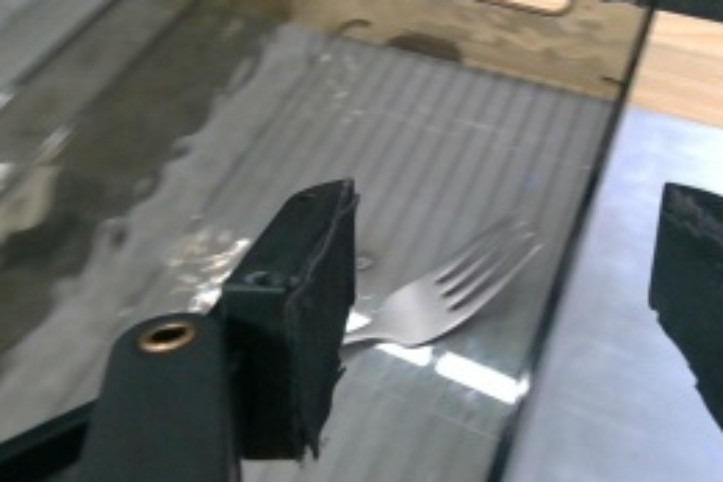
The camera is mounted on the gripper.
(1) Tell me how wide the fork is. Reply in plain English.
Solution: Probably around 0.9 inches.
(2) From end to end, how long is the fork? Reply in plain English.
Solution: It's 2.7 inches long.
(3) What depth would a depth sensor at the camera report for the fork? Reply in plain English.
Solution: Around 8.5 inches.
